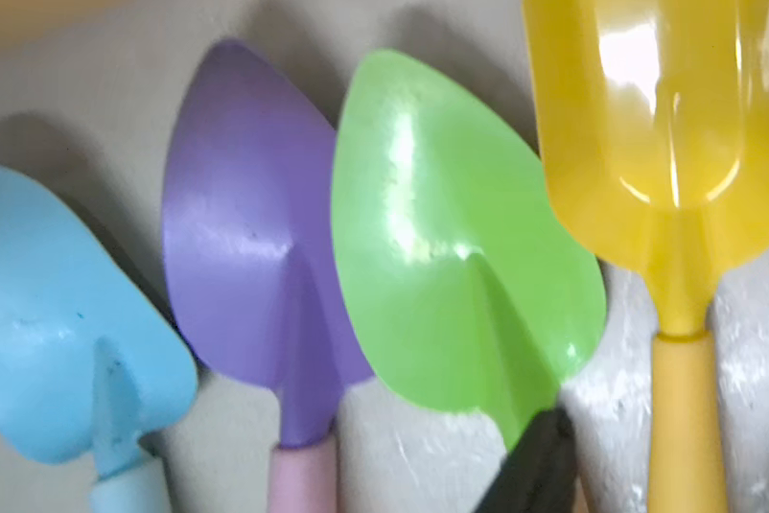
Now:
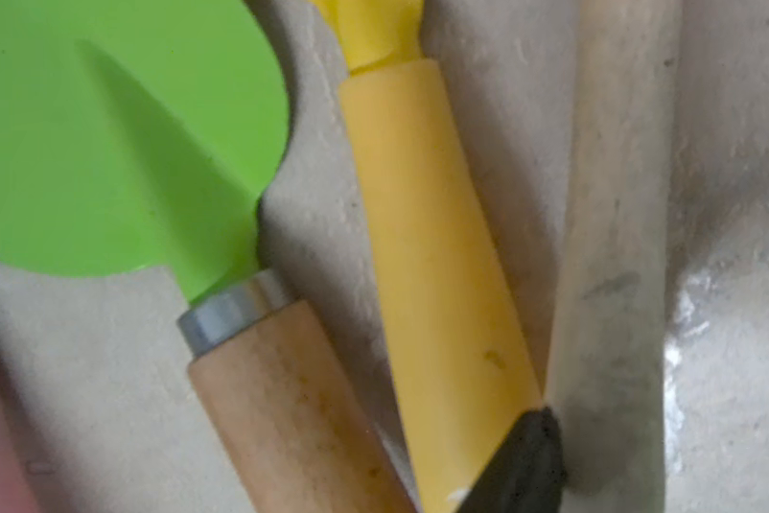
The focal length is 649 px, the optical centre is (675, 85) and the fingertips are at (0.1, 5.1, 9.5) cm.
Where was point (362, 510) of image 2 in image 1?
out of view
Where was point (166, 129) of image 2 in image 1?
[516, 326]
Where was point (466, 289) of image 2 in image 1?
[712, 501]
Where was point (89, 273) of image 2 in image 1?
[438, 407]
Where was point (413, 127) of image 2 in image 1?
[698, 383]
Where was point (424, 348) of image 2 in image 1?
out of view
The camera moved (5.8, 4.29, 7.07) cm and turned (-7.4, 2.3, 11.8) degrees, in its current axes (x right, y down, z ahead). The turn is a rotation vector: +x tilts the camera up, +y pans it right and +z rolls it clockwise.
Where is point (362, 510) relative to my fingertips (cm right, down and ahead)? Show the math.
Same point in image 1: out of view, so can't triangulate
Depth by eye ≈ 11.9 cm
Right of the camera ≈ -5.8 cm
Down from the camera ≈ 7.3 cm
From the fingertips = (right, down, depth) - fingertips = (-5.8, 7.3, 11.9) - (0.1, 5.1, 9.5) = (-5.9, 2.2, 2.4) cm
Between the fingers? no
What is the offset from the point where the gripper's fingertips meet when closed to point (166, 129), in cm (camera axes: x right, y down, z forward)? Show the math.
Same point in image 1: (516, 326)
Lens distortion: small
Corrected for the turn = (516, 326) rotated by (7.4, -2.3, -11.8) degrees = (538, 265)
Parallax in x = 538 - 166 = 372 px
Pixels from centre = 538 - 675 = -137 px
Depth = (focal length × move right - pixels from centre × move ahead) / parallax = (649 × 5.8 - (-137) × 7.07) / 372 = (3764.2 - (-968.59)) / 372 = 4732.79 / 372 = 12.7 cm
Right of the camera = (x - centre x) × depth / focal length = (166 - 675) × 12.7 / 649 = -10.0 cm
Down from the camera = (y - centre y) × depth / focal length = (129 - 85) × 12.7 / 649 = 0.9 cm
From the fingertips = (right, down, depth) - fingertips = (-10.0, 0.9, 12.7) - (0.1, 5.1, 9.5) = (-10.1, -4.2, 3.2) cm
Between the fingers? no
